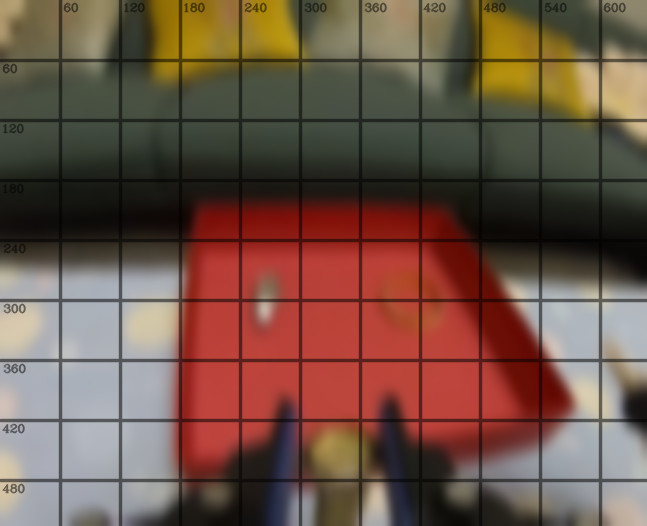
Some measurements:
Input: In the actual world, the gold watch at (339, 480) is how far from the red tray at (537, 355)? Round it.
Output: 22 centimetres
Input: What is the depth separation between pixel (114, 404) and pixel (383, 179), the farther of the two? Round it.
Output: 62 centimetres
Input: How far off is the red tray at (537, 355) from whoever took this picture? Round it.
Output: 27 centimetres
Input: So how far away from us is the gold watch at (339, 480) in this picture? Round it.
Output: 10 centimetres
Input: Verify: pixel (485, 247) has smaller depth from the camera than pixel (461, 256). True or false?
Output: false
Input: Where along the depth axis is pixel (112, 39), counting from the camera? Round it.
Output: 104 centimetres
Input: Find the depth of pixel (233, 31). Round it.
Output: 100 centimetres
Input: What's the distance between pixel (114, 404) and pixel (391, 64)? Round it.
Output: 112 centimetres
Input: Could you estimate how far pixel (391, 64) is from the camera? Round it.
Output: 110 centimetres
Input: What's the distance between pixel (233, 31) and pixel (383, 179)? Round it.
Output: 59 centimetres
